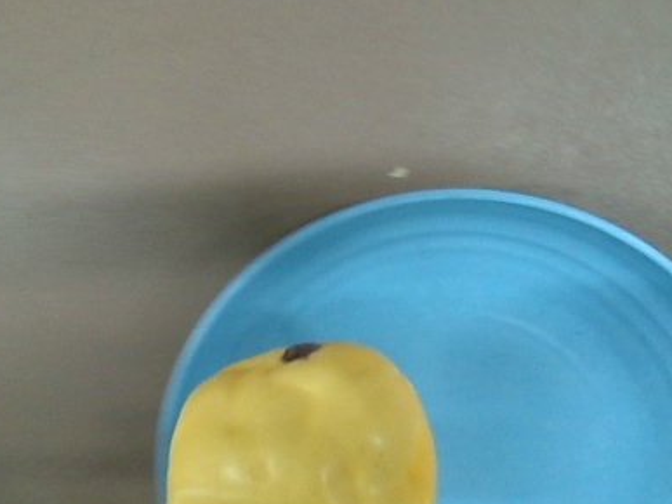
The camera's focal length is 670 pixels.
Give the pixel coordinates of the plate. (601,404)
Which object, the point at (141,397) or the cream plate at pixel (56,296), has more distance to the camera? No cream plate in this image.
